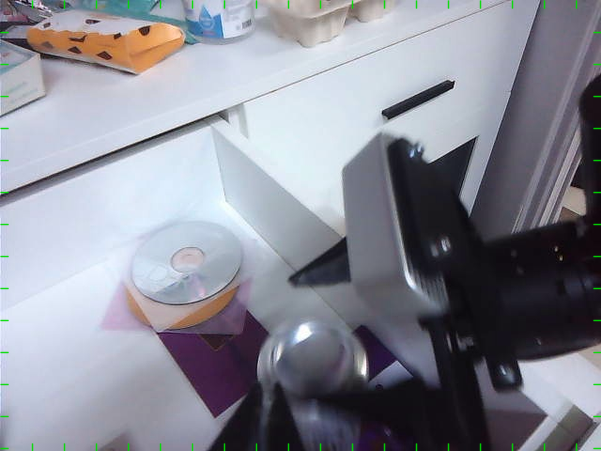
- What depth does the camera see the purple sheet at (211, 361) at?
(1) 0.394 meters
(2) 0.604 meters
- (1)
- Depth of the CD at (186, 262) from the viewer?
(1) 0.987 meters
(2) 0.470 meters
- (2)
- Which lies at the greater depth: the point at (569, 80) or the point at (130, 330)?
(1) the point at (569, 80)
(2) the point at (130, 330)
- (1)
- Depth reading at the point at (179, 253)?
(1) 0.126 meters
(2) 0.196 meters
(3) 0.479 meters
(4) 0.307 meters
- (3)
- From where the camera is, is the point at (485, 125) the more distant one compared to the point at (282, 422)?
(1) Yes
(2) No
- (1)
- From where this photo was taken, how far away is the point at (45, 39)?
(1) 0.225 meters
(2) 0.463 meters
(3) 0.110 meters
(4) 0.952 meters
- (2)
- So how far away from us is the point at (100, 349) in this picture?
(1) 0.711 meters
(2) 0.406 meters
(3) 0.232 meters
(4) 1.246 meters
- (2)
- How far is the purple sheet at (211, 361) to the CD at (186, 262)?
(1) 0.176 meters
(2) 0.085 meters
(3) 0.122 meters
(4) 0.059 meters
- (3)
